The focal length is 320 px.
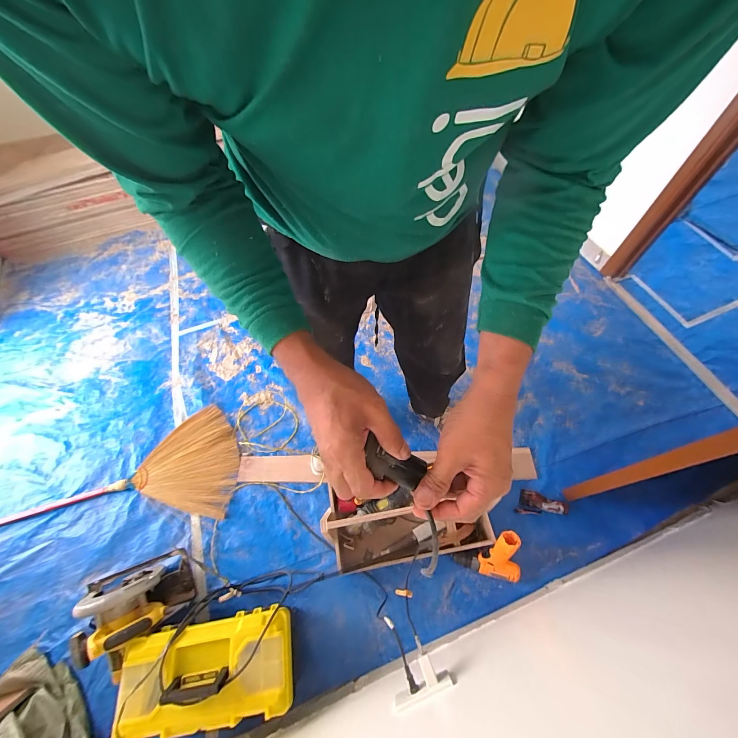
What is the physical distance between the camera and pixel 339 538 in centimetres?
95.5

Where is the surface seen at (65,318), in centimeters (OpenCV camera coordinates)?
(-141.9, -23.4, 150.6)

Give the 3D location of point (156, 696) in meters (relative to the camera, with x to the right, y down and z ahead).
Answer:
(-0.474, 0.730, 0.719)

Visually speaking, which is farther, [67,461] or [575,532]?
[67,461]

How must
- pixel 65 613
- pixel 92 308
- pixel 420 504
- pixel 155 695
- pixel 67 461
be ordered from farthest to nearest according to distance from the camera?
1. pixel 92 308
2. pixel 67 461
3. pixel 65 613
4. pixel 155 695
5. pixel 420 504

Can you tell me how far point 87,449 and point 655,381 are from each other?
2.176 m

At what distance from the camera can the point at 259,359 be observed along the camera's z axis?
137.2cm

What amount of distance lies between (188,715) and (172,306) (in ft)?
4.708

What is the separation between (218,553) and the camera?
101.0cm

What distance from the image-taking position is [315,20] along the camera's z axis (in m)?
0.172

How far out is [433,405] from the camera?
105.9 centimetres

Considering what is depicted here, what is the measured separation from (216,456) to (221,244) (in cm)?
101.4

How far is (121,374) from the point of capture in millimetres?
1348

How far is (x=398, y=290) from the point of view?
2.008ft

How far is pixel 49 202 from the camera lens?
1.496m

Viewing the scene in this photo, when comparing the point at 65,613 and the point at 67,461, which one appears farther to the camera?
the point at 67,461

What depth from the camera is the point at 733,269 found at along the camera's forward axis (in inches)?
58.27

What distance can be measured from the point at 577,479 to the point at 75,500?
1.708 metres

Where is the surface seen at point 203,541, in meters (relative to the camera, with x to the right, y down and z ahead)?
(-0.531, 0.553, 1.036)

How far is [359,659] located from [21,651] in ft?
3.101

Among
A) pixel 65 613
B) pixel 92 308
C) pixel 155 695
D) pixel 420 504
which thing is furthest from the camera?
pixel 92 308

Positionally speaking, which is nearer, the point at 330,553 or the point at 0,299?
the point at 330,553

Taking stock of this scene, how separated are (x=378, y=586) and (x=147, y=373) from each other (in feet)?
3.981
